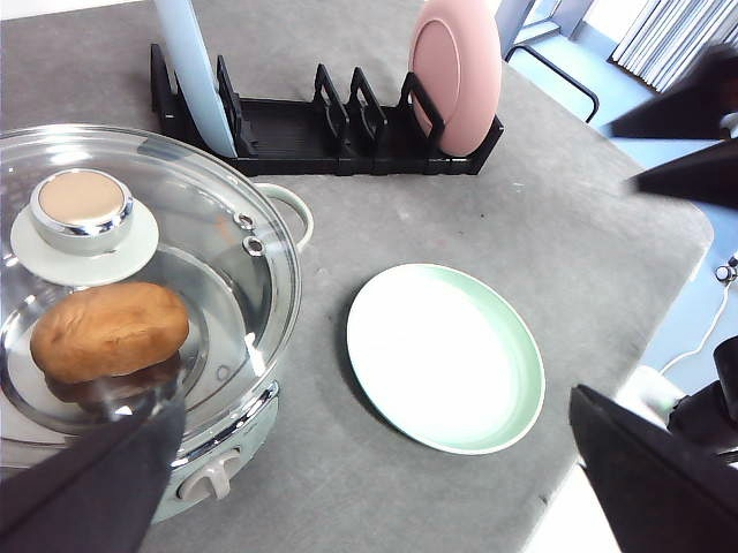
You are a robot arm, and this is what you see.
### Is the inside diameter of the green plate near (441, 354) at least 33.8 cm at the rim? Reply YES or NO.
NO

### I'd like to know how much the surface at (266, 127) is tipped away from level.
0°

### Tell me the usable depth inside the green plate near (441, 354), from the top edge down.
1.5 cm

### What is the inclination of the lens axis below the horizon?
48°

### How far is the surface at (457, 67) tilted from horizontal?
81°

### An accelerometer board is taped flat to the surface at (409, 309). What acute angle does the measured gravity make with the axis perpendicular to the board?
2°

